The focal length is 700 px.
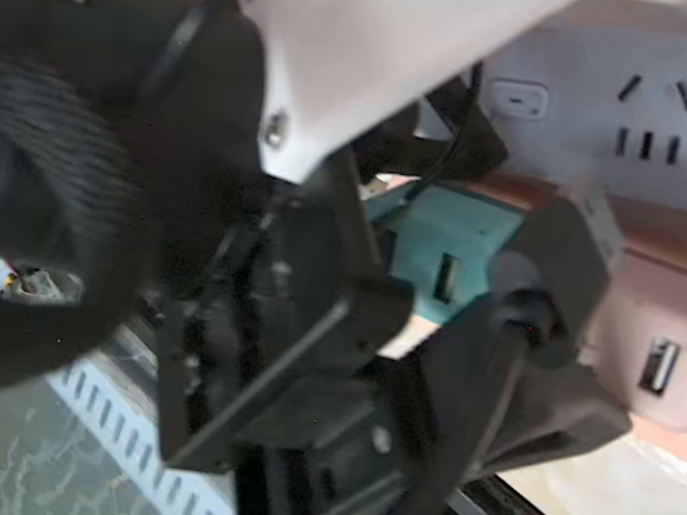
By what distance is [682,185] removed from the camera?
0.210 meters

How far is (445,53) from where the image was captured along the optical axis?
11.1 cm

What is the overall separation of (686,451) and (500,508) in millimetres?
87

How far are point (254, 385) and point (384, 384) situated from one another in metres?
0.023

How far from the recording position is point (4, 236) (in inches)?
4.73

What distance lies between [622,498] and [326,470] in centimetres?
15.8

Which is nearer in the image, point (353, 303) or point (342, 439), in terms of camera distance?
point (353, 303)

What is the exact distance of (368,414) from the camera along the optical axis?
133 mm

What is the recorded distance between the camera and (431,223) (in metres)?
0.197

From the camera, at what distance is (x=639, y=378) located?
0.670 feet

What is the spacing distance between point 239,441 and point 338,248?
48mm

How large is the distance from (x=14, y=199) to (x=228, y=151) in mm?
38

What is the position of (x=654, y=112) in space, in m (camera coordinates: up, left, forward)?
(0.039, -0.085, 0.209)

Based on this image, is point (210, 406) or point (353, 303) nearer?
point (353, 303)

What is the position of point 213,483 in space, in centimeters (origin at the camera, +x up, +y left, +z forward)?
(-10.1, 6.6, 34.7)

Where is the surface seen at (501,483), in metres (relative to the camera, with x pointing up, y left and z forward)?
(-0.078, -0.057, 0.287)

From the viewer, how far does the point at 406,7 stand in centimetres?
11.3

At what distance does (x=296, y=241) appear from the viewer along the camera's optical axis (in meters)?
0.124

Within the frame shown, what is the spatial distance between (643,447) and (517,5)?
189 millimetres

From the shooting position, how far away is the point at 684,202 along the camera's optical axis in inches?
8.28
